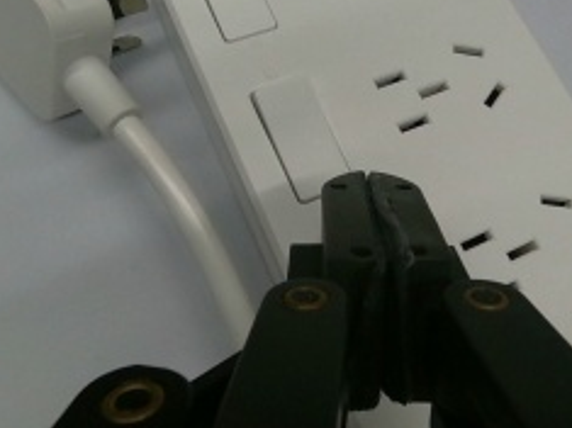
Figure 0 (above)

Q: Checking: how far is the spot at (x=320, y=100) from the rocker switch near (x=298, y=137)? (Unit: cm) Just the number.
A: 1.1
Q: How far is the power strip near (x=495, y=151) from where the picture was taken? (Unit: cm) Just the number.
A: 12.1
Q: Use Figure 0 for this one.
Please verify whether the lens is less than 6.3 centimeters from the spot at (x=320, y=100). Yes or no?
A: no
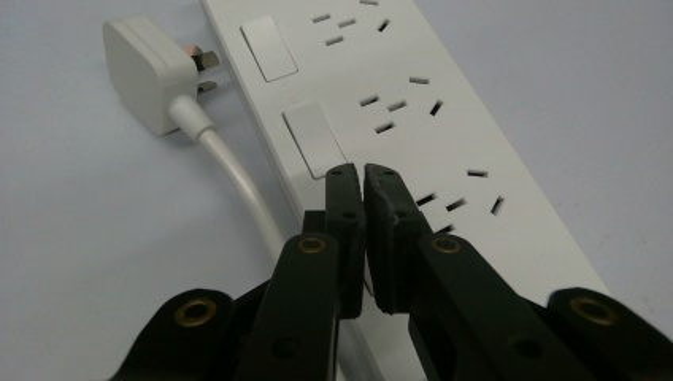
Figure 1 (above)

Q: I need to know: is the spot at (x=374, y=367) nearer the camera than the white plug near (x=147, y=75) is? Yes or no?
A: yes
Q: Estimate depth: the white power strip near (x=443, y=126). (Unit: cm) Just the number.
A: 13.2
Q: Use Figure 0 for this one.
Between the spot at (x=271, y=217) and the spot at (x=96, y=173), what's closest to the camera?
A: spot at (x=271, y=217)
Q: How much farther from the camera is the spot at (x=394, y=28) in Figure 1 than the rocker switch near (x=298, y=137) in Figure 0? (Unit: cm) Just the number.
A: 2.5
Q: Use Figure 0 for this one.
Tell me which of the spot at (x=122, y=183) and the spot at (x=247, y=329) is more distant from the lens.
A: spot at (x=122, y=183)
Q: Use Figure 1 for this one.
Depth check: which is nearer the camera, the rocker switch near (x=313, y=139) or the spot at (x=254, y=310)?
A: spot at (x=254, y=310)
